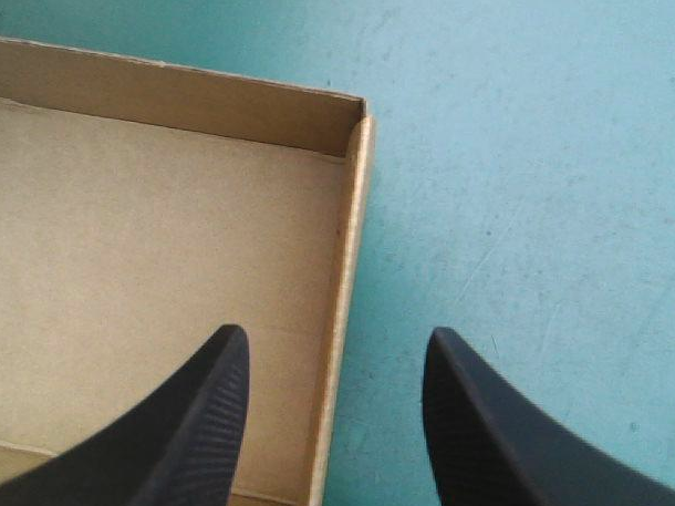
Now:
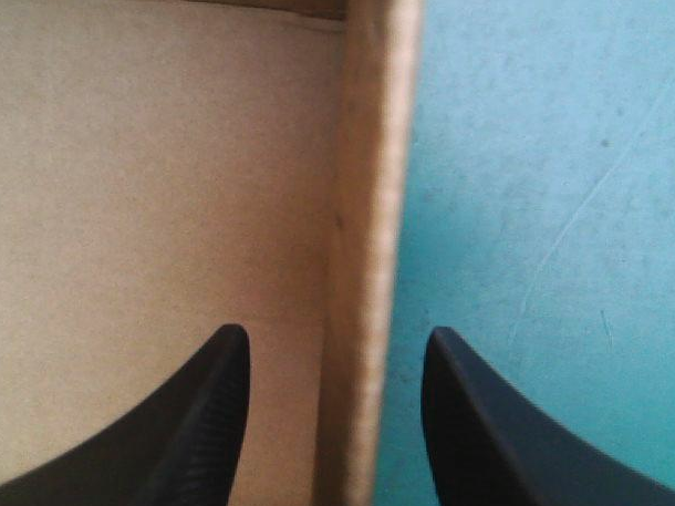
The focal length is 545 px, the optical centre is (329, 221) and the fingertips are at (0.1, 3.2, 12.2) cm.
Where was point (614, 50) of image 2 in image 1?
[492, 182]
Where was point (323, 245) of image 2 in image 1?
[326, 283]
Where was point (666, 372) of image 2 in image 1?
[534, 377]
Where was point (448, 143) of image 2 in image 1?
[400, 228]
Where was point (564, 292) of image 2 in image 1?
[469, 322]
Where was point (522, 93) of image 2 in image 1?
[441, 202]
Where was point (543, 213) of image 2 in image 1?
[455, 271]
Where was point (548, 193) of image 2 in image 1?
[457, 260]
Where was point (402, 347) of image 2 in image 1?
[369, 353]
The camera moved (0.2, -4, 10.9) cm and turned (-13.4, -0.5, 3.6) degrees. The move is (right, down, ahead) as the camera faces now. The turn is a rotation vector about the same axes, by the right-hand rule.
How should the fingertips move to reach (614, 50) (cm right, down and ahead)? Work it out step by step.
Match in image 1: (492, 182)
Lens distortion: small
Corrected for the turn = (492, 182) rotated by (13.4, 0.5, -3.6) degrees = (498, 38)
Shift in x = 498 - 614 = -116 px
Pixels from centre = 498 - 329 = 169 px
Depth = (focal length * move right - pixels from centre * move ahead) / shift = (545 * 0.2 - 169 * 10.9) / (-116) = (109 - 1842.1) / (-116) = -1733.1 / (-116) = 14.9 cm
Right of the camera = (x - centre x) * depth / focal length = (614 - 329) * 14.9 / 545 = 7.8 cm
Down from the camera = (y - centre y) * depth / focal length = (50 - 221) * 14.9 / 545 = -4.7 cm
Offset = (right, down, depth) - fingertips = (7.8, -4.7, 14.9) - (0.1, 3.2, 12.2) = (7.7, -7.9, 2.7) cm
Between the fingers? no
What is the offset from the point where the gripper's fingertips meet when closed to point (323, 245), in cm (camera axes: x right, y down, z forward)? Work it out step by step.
Match in image 1: (326, 283)
Lens distortion: small
Corrected for the turn = (326, 283) rotated by (13.4, 0.5, -3.6) degrees = (331, 155)
Shift in y = 155 - 245 = -90 px
Pixels from centre = 155 - 221 = -66 px
Depth = (focal length * move down - pixels from centre * move ahead) / shift = (545 * (-4) - (-66) * 10.9) / (-90) = (-2180 - (-719.4)) / (-90) = -1460.6 / (-90) = 16.2 cm
Right of the camera = (x - centre x) * depth / focal length = (323 - 329) * 16.2 / 545 = -0.2 cm
Down from the camera = (y - centre y) * depth / focal length = (245 - 221) * 16.2 / 545 = 0.7 cm
Offset = (right, down, depth) - fingertips = (-0.2, 0.7, 16.2) - (0.1, 3.2, 12.2) = (-0.3, -2.5, 4.0) cm
Between the fingers? no
